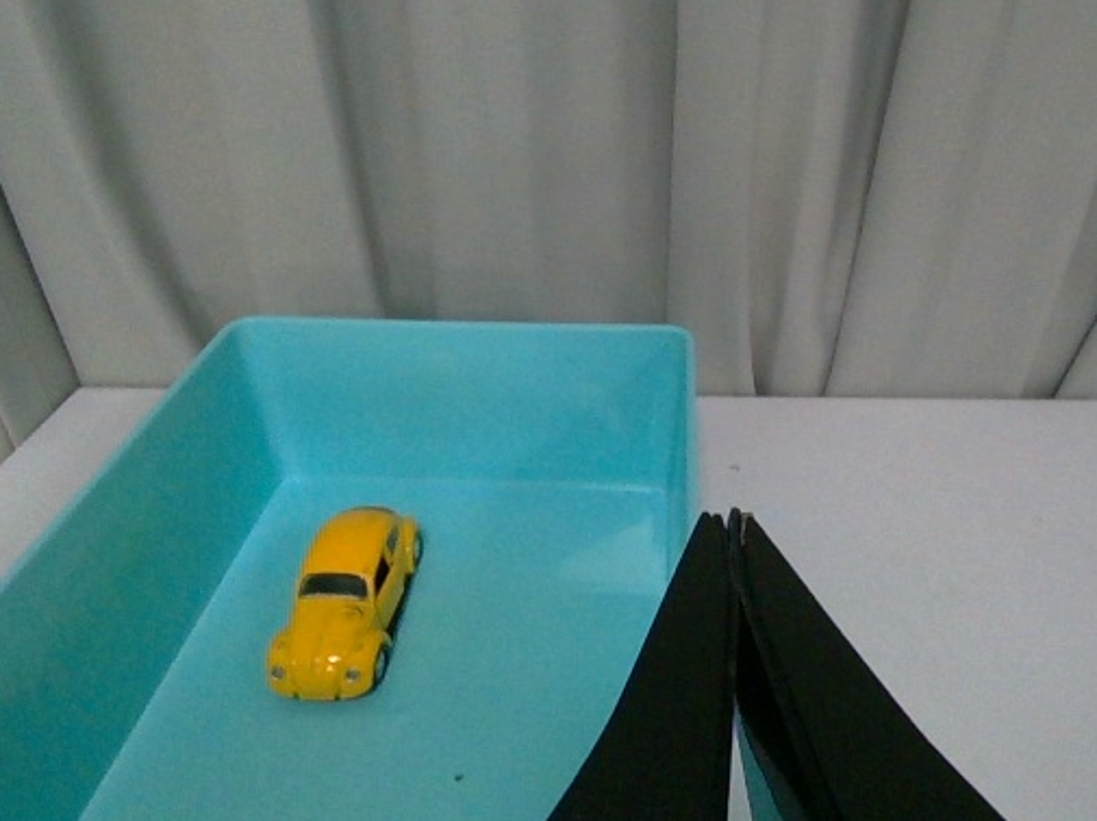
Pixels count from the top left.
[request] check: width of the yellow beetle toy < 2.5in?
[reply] Yes.
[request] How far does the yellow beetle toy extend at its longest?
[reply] 3.5in.
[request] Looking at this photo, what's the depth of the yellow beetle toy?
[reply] 14.9in.
